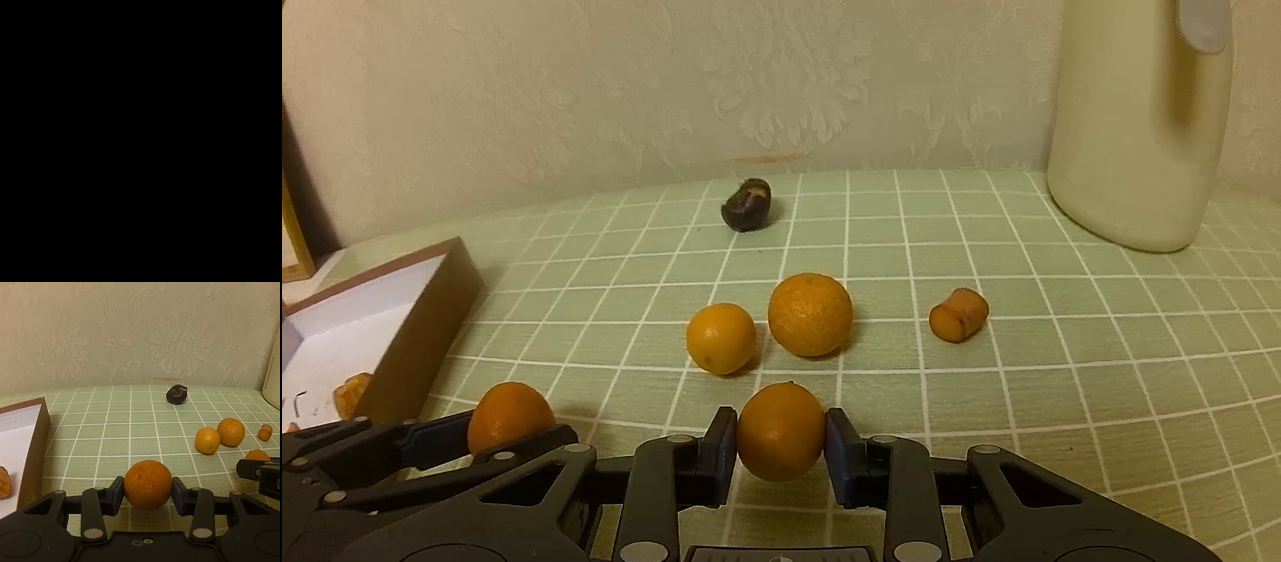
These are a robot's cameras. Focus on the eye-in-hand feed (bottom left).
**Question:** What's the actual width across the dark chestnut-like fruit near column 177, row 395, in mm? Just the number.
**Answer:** 38

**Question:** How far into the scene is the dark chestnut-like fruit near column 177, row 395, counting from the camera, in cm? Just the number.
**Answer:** 31.4

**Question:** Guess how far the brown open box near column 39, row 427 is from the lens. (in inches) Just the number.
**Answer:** 8.0

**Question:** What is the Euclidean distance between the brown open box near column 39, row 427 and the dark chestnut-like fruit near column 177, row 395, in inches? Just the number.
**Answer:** 8.9

